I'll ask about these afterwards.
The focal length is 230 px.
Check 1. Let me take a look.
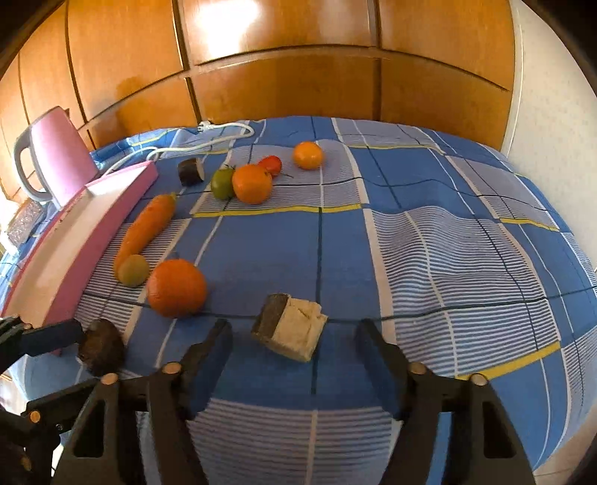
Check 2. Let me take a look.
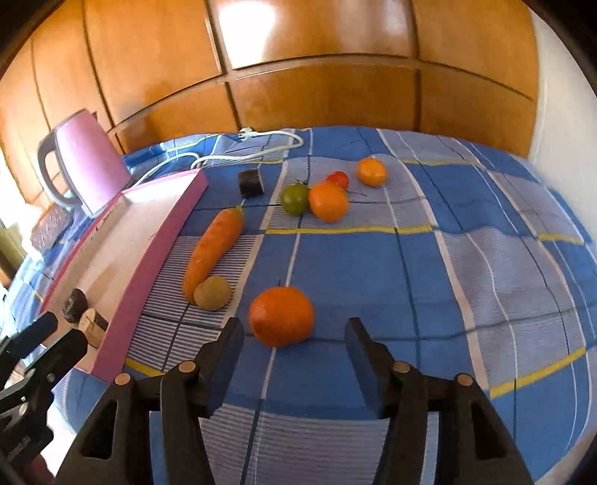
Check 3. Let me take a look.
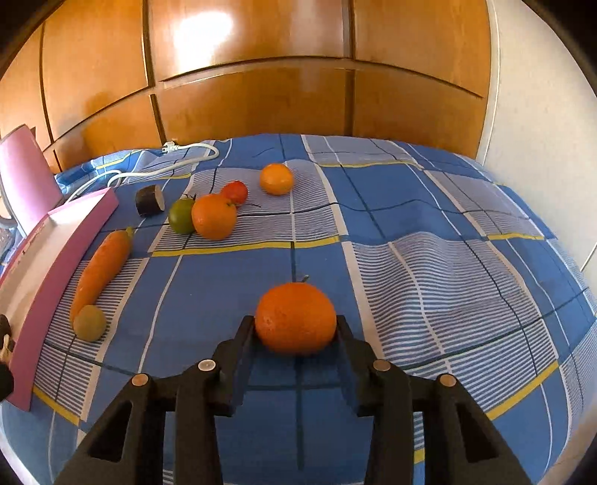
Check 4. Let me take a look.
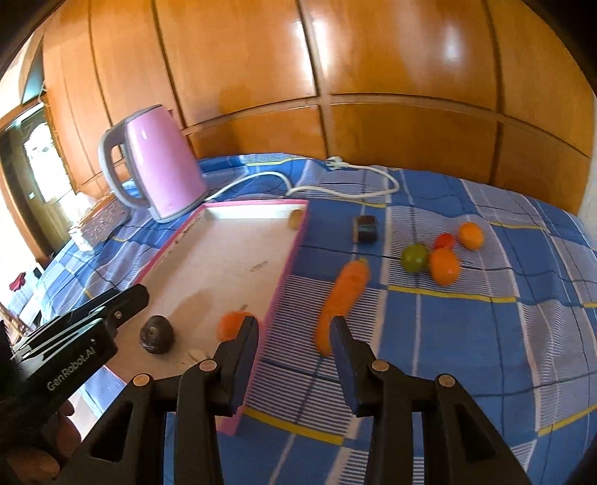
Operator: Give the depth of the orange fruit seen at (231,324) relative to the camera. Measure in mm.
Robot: Approximately 176 millimeters
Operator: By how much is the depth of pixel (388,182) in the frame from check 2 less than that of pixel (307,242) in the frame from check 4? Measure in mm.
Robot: 47 millimeters
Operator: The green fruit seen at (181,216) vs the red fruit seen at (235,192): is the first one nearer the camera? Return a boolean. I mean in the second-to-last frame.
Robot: True
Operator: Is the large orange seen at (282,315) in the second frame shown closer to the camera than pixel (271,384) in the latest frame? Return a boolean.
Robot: True
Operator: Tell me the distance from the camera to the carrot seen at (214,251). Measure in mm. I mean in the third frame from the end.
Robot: Approximately 193 millimeters
